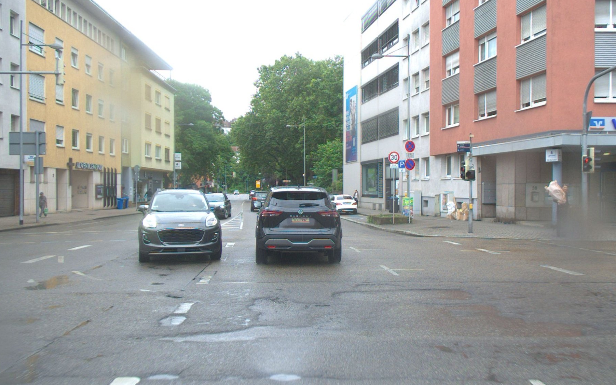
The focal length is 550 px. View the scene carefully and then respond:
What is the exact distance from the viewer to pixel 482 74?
2763 centimetres

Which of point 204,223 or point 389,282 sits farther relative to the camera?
point 204,223

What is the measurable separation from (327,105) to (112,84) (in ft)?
104

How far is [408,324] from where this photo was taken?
6380 mm

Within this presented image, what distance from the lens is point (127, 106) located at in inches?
2105

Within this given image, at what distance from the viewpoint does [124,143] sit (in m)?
53.0

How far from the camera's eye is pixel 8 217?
32.6 m

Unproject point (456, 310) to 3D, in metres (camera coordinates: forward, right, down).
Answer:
(7.14, 1.93, 1.46)

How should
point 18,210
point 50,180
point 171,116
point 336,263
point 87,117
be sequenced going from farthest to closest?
1. point 171,116
2. point 87,117
3. point 50,180
4. point 18,210
5. point 336,263

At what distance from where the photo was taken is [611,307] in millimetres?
7213

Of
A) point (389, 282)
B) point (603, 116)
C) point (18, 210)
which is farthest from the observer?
point (18, 210)

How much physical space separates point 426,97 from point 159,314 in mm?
30951

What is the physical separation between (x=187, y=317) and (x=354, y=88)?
1876 inches

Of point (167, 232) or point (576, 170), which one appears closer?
point (167, 232)

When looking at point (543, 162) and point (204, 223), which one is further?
point (543, 162)

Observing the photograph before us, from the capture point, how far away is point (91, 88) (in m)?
45.0

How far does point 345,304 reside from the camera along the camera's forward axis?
7.39 m

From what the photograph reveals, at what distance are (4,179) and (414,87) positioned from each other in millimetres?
26536

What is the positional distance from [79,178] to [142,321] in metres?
42.7

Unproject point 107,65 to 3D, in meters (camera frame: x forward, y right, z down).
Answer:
(48.37, -17.41, -10.53)

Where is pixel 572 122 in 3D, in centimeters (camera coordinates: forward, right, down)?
(2205, 1066, -269)

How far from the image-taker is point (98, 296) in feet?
26.3

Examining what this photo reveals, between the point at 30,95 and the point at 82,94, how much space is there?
808cm
